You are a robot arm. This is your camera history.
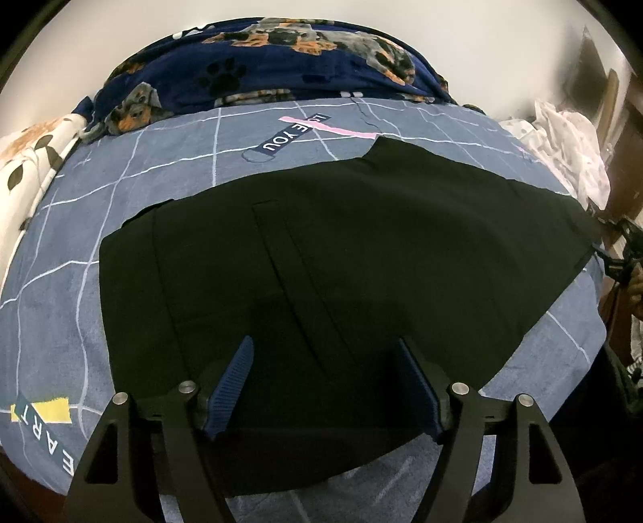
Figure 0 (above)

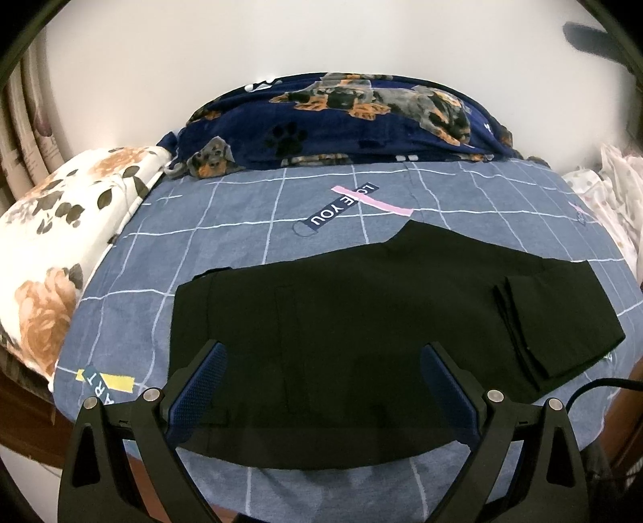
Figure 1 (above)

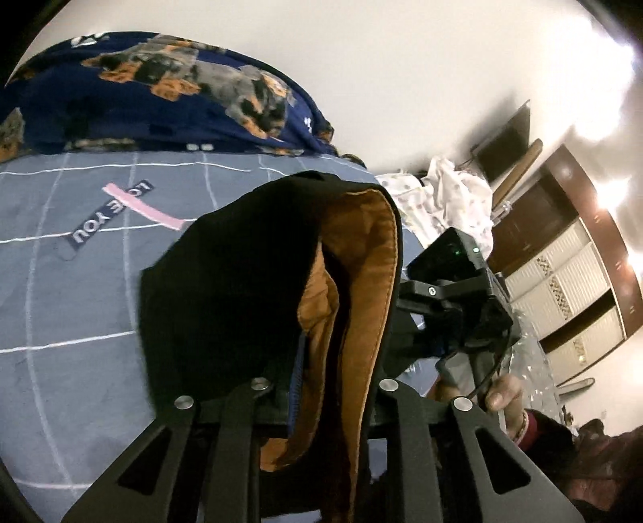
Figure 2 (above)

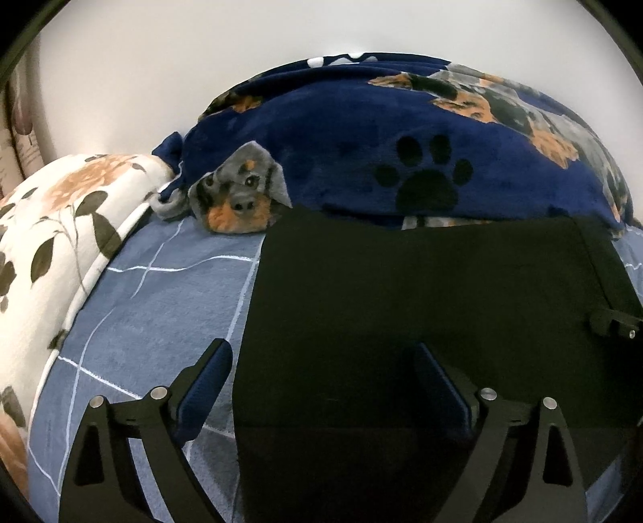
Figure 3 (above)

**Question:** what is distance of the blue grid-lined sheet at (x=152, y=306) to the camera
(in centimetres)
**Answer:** About 16.4 cm.

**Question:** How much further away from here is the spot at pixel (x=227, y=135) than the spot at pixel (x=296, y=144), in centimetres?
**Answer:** About 5.7 cm.

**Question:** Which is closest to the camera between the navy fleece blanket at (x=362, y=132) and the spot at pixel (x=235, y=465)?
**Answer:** The spot at pixel (x=235, y=465).

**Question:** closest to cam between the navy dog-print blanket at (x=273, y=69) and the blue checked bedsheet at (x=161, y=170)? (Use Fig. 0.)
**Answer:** The blue checked bedsheet.

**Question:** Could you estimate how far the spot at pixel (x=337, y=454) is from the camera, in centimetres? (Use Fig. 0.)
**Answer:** About 8.6 cm.

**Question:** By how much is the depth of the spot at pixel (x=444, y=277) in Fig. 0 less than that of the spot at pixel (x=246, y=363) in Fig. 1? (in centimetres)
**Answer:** 4.4 cm.

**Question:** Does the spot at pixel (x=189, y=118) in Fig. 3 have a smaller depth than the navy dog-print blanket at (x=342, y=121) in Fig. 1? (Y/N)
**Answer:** Y.

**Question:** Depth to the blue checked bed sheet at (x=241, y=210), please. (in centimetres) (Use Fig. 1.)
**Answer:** About 36.1 cm.

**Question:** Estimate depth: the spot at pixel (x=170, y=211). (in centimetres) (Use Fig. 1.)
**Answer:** About 38.0 cm.

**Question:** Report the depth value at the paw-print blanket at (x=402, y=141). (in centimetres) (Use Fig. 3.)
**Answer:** About 16.2 cm.

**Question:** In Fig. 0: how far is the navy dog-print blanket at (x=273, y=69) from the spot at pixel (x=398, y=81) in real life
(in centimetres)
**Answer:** About 25.5 cm.

